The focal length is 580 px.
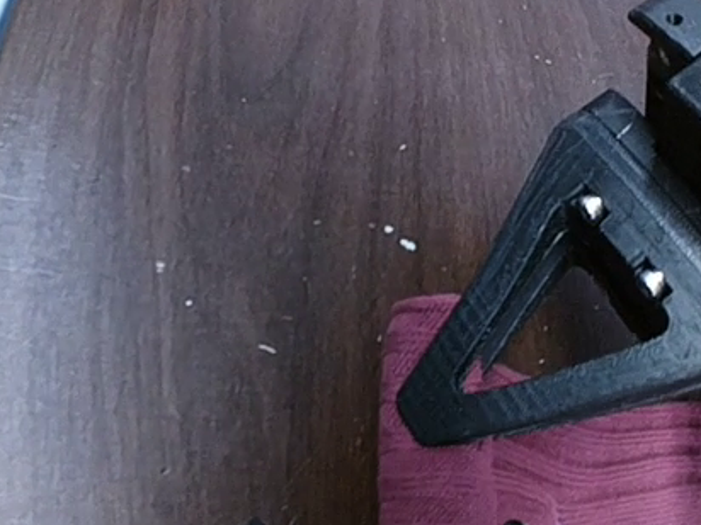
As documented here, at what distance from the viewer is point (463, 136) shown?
18.7 centimetres

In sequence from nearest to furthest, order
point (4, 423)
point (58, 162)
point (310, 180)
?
point (4, 423)
point (58, 162)
point (310, 180)

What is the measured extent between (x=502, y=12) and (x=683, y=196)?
5.55 inches

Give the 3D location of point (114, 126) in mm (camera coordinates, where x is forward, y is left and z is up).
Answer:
(146, 65, 37)

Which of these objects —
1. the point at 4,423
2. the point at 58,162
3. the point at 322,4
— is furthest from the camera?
the point at 322,4

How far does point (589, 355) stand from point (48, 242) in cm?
16.5

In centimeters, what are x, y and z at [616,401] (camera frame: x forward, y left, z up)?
(10.8, -5.4, -2.9)

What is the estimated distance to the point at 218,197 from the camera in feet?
0.496

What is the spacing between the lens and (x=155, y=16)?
0.528ft

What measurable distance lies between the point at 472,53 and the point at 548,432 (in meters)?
0.136

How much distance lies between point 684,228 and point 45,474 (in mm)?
151

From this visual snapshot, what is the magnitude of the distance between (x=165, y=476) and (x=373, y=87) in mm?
131

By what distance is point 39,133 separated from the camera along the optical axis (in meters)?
0.138

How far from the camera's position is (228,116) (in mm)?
159

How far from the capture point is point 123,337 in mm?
132

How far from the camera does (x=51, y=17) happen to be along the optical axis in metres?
0.149

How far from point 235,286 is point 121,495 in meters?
0.060

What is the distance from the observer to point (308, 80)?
0.172 m

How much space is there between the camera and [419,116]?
18.3 cm

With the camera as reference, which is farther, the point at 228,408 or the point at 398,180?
the point at 398,180

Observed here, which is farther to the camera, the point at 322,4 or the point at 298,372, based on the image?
the point at 322,4

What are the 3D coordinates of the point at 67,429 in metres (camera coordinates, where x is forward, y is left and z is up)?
(0.121, 0.066, -0.039)

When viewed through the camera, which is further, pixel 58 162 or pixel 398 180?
pixel 398 180
